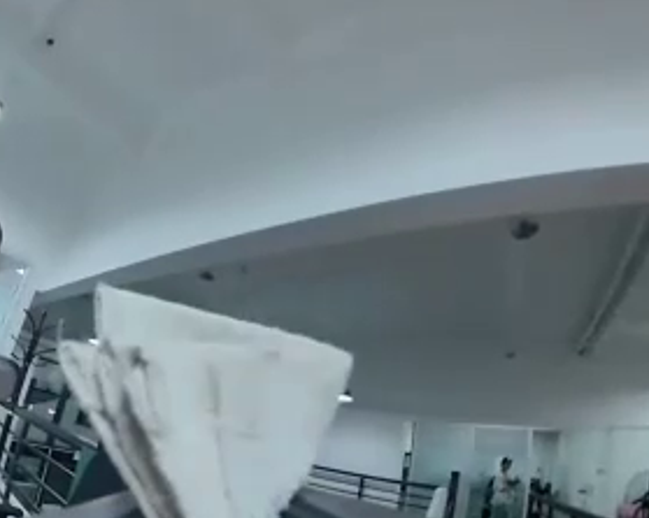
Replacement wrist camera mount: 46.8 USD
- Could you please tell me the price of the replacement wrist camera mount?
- 46.8 USD
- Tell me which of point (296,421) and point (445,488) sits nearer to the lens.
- Point (296,421)
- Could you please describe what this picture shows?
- A pale, folded piece of what looks like cloth stands up in the foreground of a large indoor space with a curved white ceiling, dark railings and a person in the background.
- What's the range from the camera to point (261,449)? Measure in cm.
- Roughly 9.0 cm
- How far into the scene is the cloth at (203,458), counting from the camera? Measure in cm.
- Roughly 7.9 cm
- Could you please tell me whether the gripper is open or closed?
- The gripper's jaws can't be made out clearly here, so I can't tell whether it is open or closed.
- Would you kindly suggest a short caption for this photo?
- Folded white cloth beneath a curved ceiling
